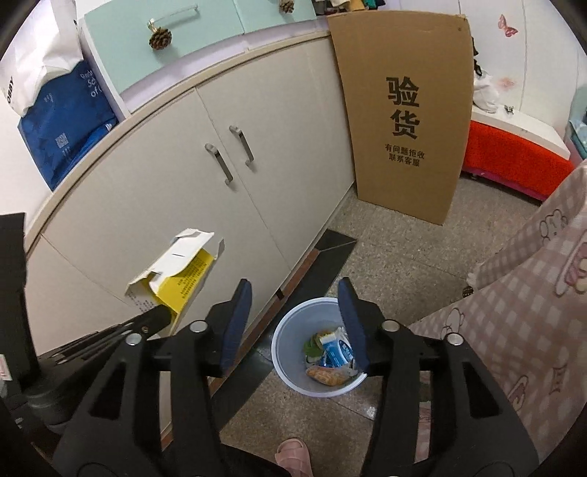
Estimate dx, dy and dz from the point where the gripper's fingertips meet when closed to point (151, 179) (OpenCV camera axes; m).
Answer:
(-0.249, -0.116, 0.200)

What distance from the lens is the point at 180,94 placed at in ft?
1.027

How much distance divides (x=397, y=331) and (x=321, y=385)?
2.107 feet

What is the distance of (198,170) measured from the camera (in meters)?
0.402

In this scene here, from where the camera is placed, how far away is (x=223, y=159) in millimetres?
439

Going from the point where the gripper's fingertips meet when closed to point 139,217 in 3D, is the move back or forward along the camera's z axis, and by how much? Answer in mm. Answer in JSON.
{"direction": "forward", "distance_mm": 200}

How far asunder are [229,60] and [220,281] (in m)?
0.514

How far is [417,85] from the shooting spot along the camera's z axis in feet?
1.643

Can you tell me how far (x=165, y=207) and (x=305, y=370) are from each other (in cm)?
58.4

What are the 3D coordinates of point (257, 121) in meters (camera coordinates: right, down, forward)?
(-0.086, -0.239, 0.476)

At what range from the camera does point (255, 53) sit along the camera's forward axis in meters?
0.390

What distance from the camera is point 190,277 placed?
0.156 m

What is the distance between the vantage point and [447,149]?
23.48 inches

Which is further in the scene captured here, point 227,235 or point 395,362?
point 227,235

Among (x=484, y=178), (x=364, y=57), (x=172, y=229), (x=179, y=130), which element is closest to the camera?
(x=179, y=130)

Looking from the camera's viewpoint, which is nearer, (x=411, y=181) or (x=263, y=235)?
(x=263, y=235)

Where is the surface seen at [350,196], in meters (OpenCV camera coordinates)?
(0.270, -0.143, 1.069)

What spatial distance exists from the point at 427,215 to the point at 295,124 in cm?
66.5

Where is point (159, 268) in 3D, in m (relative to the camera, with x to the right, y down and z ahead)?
(-0.100, 0.032, 0.143)

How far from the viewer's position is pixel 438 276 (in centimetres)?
70.6

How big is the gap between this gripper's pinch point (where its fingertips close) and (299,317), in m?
0.462

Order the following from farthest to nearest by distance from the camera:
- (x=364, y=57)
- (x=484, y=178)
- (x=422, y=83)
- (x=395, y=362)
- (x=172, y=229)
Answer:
(x=484, y=178) > (x=364, y=57) > (x=422, y=83) > (x=172, y=229) > (x=395, y=362)

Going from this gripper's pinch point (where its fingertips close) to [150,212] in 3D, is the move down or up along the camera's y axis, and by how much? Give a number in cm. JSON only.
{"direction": "up", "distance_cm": 6.0}

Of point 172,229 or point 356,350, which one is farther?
point 172,229

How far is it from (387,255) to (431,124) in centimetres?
51.2

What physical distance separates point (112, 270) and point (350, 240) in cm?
82.8

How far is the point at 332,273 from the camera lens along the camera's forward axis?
2.783 feet
